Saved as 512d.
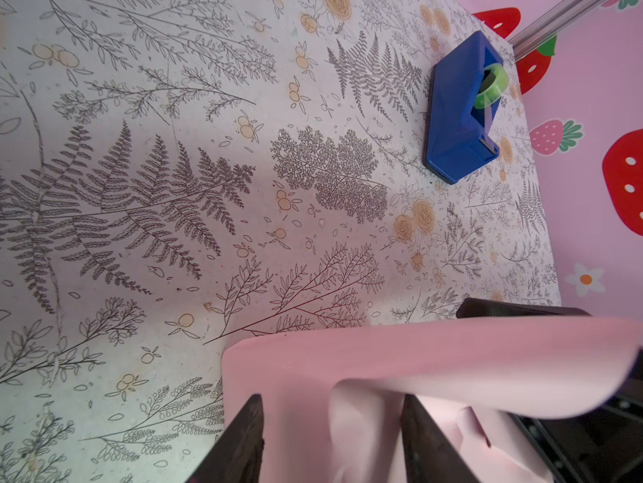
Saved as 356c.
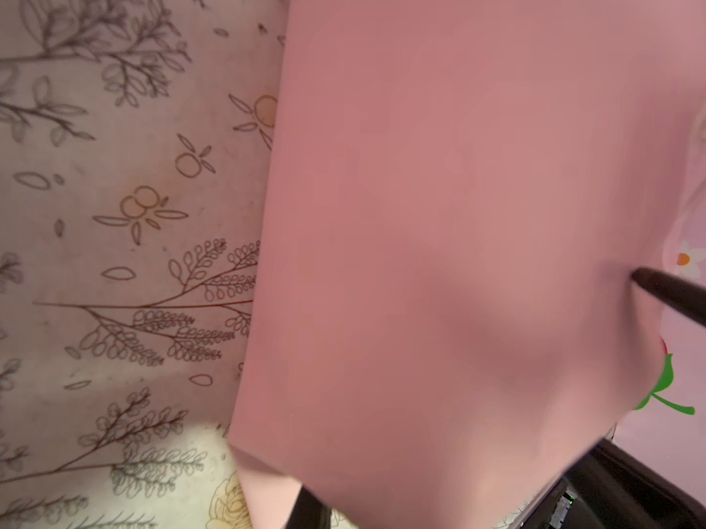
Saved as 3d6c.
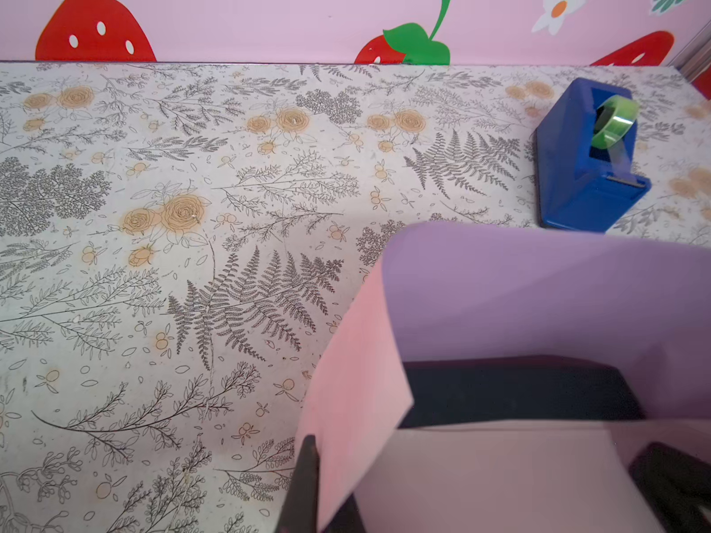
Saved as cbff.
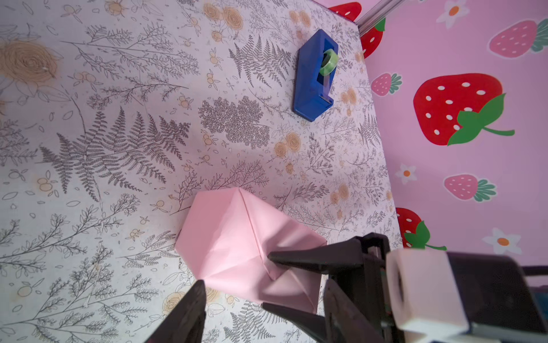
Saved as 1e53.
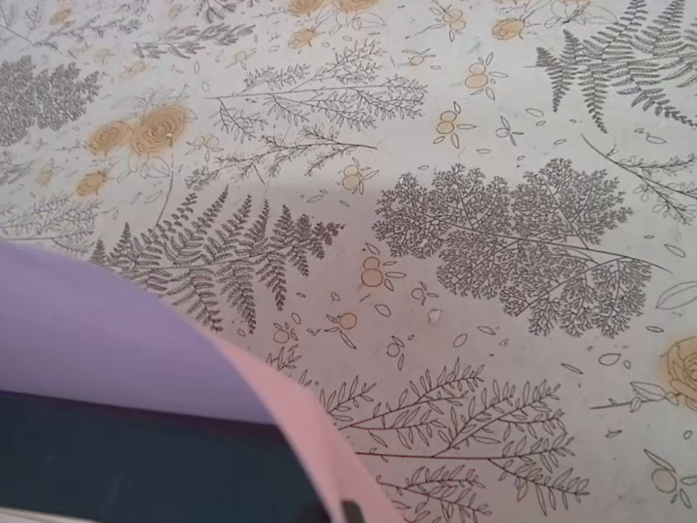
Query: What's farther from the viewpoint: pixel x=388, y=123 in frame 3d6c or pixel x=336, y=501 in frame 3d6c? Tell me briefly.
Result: The more distant is pixel x=388, y=123 in frame 3d6c.
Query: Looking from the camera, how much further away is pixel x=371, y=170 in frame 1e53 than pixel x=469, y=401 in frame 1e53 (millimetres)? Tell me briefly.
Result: The gap is 73 millimeters.
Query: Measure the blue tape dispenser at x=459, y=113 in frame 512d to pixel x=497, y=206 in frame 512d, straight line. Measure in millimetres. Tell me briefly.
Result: 188 millimeters
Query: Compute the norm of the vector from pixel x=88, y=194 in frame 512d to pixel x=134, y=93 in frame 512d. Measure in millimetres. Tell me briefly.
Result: I get 69 millimeters.
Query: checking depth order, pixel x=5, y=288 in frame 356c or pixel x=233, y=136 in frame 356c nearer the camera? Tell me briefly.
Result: It looks like pixel x=5, y=288 in frame 356c is nearer.
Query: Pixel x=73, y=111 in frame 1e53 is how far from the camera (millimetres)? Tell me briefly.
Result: About 411 millimeters from the camera.
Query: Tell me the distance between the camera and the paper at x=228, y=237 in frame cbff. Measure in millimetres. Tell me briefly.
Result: Its depth is about 161 millimeters.
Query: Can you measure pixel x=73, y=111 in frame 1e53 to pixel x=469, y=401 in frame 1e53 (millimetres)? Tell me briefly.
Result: They're about 353 millimeters apart.
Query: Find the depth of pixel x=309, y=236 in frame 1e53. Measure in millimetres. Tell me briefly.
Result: Roughly 299 millimeters from the viewpoint.
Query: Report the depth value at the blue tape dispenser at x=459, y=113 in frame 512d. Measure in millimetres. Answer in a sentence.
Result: The camera is 311 millimeters from the blue tape dispenser at x=459, y=113 in frame 512d.
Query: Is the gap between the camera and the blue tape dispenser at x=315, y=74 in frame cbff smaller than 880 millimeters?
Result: Yes
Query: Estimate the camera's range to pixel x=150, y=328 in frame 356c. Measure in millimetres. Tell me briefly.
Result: 86 millimeters.
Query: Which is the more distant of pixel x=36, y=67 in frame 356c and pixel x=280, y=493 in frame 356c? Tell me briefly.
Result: I'd go with pixel x=280, y=493 in frame 356c.
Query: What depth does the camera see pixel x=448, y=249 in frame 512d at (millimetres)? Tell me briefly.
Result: Approximately 337 millimeters.
